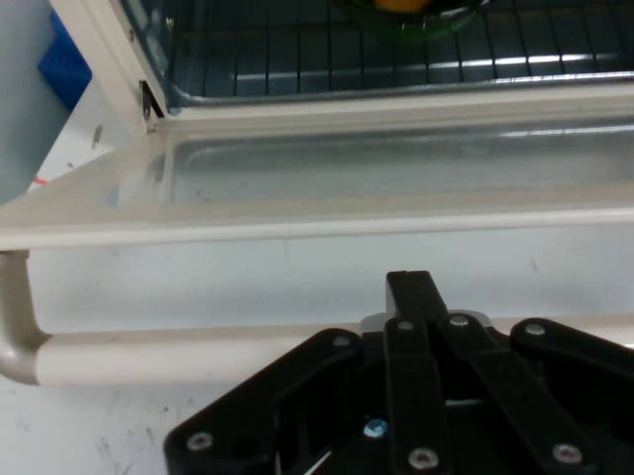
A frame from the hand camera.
the depth at point 309,252? Measure in mm. Digits only.
Answer:
437
Let me know the depth of point 398,70. Measure in mm. Digits only.
Answer:
470
How far would I have to move to get from point 29,153 to point 230,98 in a straight line? Measure in mm. Digits only.
Answer:
335
Compare the depth of point 230,98 and point 29,153. Which is farther?
Answer:
point 29,153
What depth does the camera see point 478,110 at? Measure in mm. Digits only.
Answer:
414
How far off is point 478,110 from point 302,260? Measure in mm. Digits only.
Answer:
162
Please report the distance between the lens and point 534,264. Measure in mm. Digits only.
Answer:
418
